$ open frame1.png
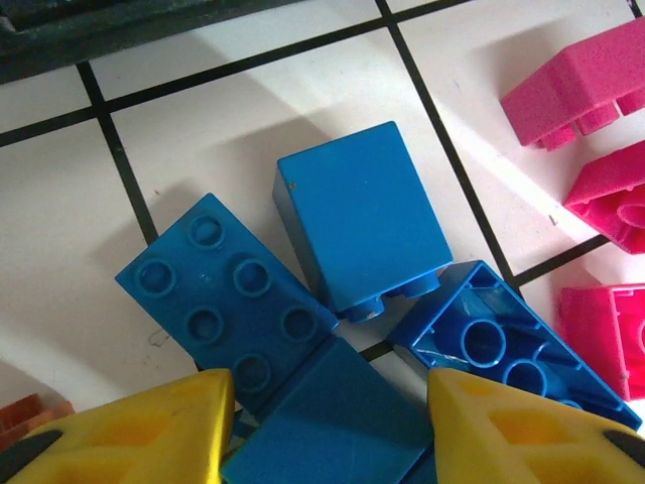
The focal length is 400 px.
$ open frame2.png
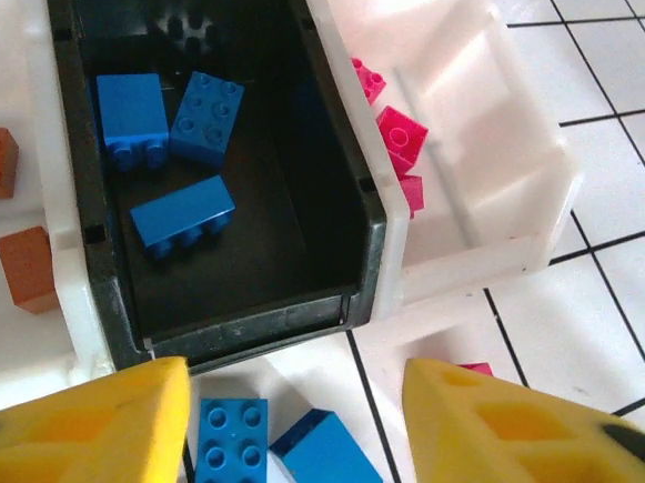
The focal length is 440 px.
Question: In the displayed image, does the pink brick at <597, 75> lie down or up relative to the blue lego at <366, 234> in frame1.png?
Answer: up

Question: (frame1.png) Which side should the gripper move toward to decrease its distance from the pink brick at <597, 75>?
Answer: right

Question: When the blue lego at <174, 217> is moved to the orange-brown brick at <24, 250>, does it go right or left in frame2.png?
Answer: left

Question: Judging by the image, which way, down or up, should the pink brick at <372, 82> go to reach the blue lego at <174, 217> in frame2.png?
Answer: down

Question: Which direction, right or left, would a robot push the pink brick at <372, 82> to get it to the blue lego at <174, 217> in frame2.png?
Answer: left

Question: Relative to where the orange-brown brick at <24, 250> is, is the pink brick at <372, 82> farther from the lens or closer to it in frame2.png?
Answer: farther

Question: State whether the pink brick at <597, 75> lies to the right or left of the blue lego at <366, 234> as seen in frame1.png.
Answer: right

